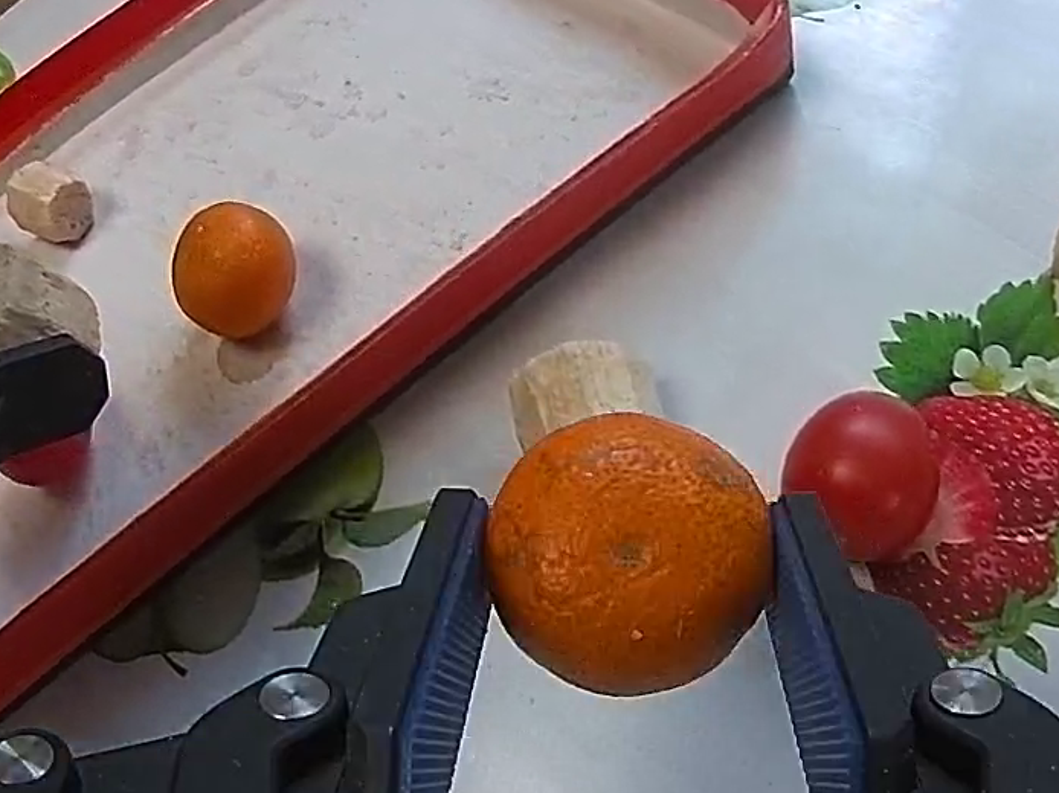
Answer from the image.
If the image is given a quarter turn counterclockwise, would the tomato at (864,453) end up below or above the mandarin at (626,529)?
above
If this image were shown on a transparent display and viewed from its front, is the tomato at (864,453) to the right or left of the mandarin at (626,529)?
right
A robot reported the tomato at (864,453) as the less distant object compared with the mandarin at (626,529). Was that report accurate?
no
